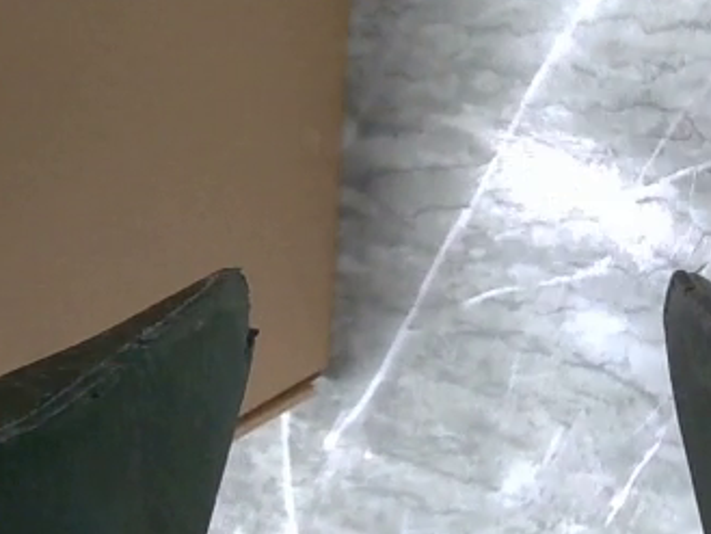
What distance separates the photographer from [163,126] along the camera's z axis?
0.632ft

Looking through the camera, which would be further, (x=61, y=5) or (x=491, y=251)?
(x=491, y=251)

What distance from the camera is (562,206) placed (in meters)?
0.21

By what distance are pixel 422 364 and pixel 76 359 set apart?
152 millimetres

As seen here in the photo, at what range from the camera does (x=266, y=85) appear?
8.37 inches

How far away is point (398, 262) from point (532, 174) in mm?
51

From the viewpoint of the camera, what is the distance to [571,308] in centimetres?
21.8

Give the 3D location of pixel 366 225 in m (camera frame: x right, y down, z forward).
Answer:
(0.004, -0.012, 0.247)

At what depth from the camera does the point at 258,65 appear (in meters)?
0.21

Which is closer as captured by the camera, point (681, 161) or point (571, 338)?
point (681, 161)

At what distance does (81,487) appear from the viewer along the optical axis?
97mm

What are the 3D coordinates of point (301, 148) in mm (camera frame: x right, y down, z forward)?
(-14, -32, 230)

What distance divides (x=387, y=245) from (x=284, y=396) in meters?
0.05

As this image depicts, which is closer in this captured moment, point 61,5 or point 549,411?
point 61,5

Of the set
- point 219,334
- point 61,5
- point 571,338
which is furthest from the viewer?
point 571,338

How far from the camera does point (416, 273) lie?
0.24 m

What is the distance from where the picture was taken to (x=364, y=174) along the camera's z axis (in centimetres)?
24.2

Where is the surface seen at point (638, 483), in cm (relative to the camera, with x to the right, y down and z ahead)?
(7.5, 5.8, 22.2)

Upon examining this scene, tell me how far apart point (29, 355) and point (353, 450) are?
120mm

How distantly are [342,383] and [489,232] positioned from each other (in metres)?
0.07

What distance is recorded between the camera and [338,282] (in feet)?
0.85

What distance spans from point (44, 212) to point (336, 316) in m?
0.11

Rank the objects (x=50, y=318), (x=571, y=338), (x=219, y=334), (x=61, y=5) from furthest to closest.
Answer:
1. (x=571, y=338)
2. (x=50, y=318)
3. (x=61, y=5)
4. (x=219, y=334)
